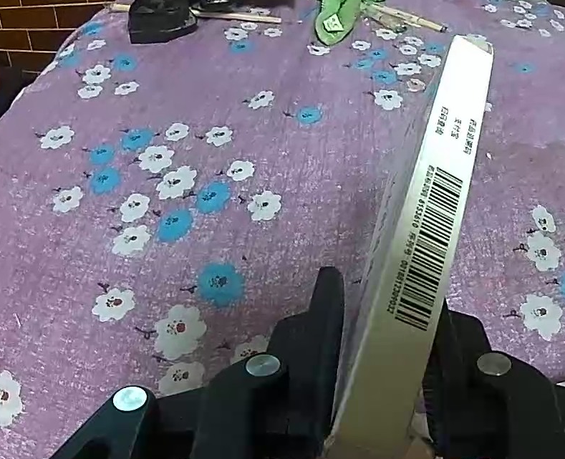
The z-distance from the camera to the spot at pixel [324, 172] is 25.4cm.
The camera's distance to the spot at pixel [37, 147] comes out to 26.8cm.
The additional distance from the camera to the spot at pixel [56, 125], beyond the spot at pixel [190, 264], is 7.3cm.
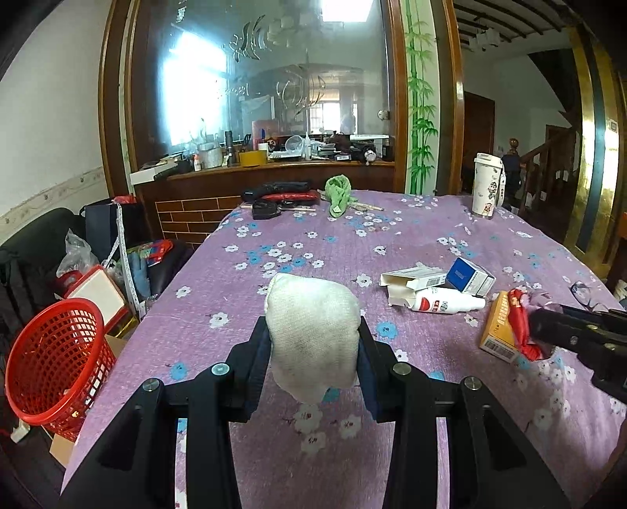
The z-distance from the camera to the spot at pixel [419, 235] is 45.0cm.
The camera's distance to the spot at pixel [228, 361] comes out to 8.2cm.
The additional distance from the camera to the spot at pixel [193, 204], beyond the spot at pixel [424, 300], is 68.0cm.
